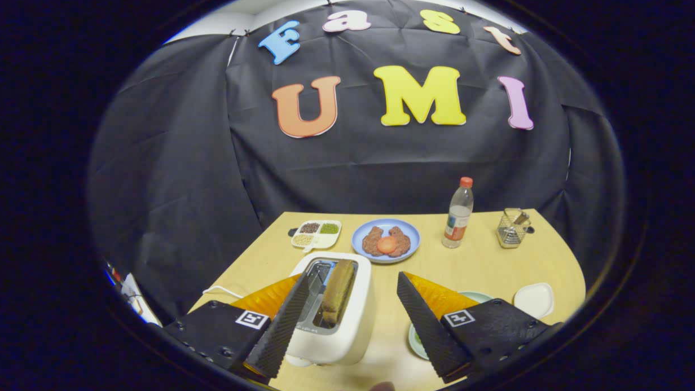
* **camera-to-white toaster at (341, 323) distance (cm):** 16.3
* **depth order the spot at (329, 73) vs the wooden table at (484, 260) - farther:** spot at (329, 73)
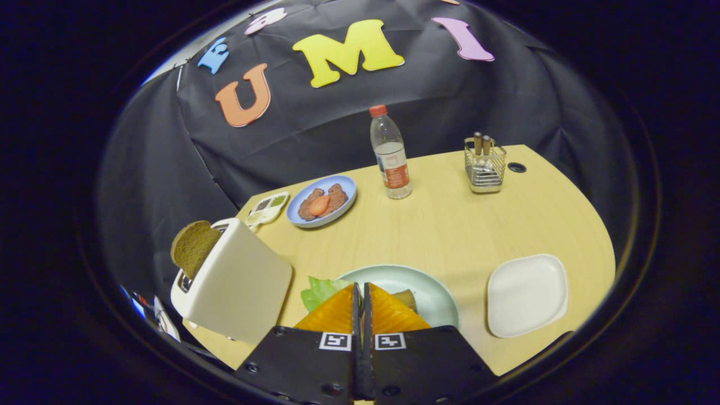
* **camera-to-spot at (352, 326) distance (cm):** 7.8
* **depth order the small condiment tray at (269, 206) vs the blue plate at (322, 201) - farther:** small condiment tray
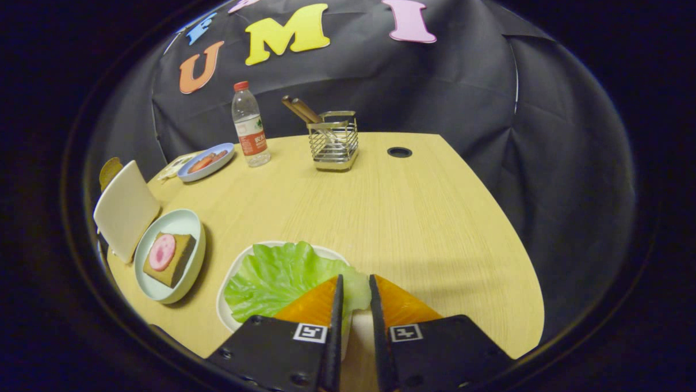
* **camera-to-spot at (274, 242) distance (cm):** 19.7
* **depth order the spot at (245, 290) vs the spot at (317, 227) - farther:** spot at (317, 227)
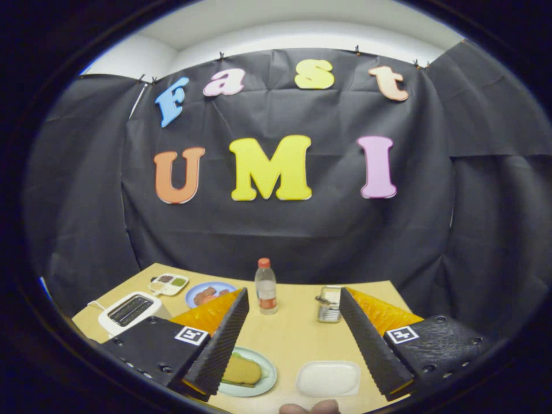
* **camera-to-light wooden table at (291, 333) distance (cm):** 40.3
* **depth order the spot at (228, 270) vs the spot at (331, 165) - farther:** spot at (228, 270)
